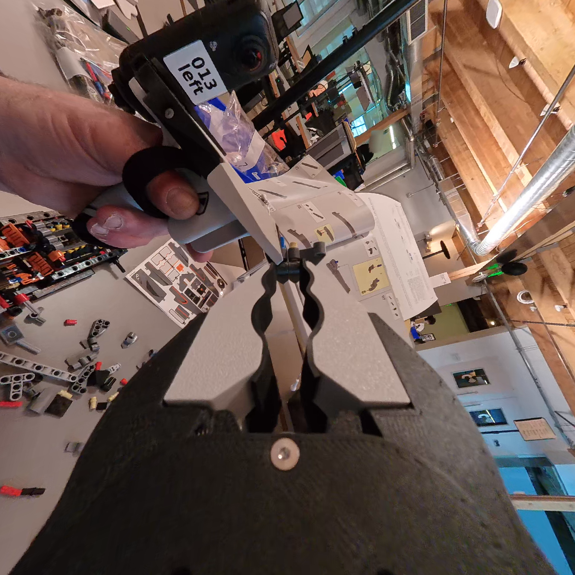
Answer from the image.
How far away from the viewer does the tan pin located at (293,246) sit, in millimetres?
166 millimetres

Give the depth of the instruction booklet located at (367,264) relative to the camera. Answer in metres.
0.468 metres

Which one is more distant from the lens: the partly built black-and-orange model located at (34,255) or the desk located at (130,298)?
the desk

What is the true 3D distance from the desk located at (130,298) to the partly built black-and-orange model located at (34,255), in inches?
4.6 inches

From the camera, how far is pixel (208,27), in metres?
0.157 metres

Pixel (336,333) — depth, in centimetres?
8.4 centimetres

